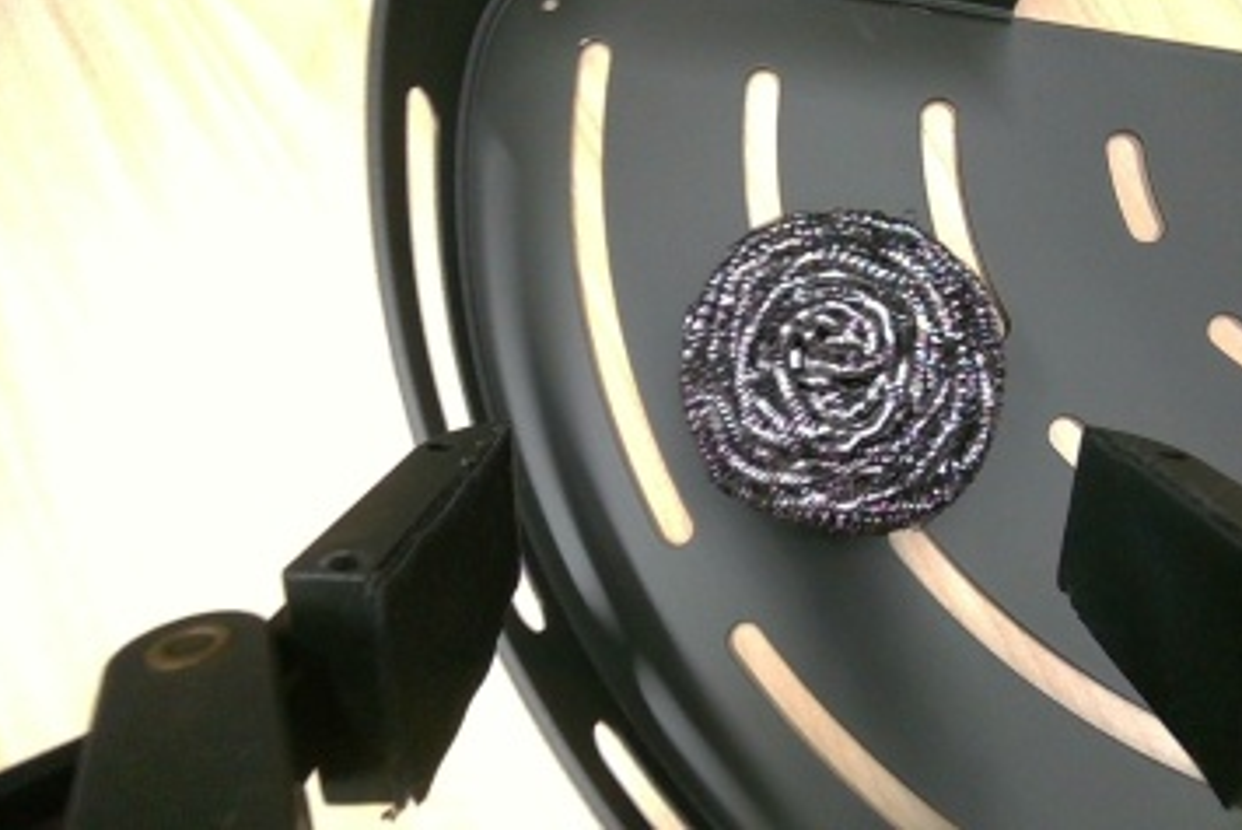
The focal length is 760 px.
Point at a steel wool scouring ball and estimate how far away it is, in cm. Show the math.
Position in the image: (844, 369)
Opposite edges: (680, 372), (1002, 372)
Span in pixels = 1002 - 680 = 322 px
Real span ≈ 5.6 cm
Distance from the camera = focal length * real span / span in pixels = 760 * 5.6 / 322 = 13.2 cm
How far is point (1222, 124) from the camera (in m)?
0.168
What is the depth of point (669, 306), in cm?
17.2
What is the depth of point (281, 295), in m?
0.180
